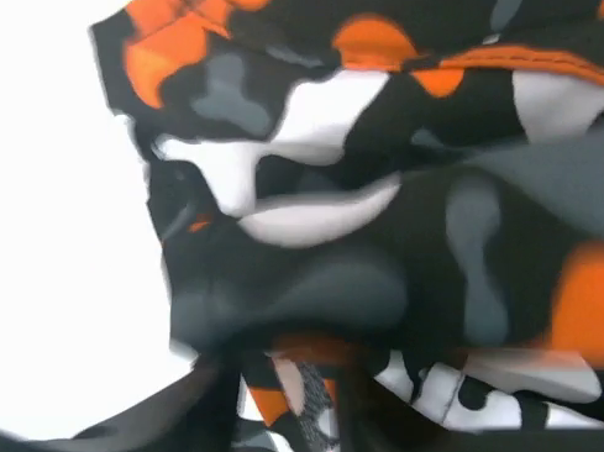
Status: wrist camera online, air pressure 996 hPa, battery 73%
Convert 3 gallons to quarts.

12 quarts

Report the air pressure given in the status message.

996 hPa

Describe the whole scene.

A crumpled piece of cloth with a camouflage-like pattern of black, grey, white and orange fills most of the view. Parts of it are blurred, especially near the bottom. A plain, bright white area shows on the left.

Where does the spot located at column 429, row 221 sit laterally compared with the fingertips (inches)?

1.4 to the right

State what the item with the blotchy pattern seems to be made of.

It seems to be made of fabric.

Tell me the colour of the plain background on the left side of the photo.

White

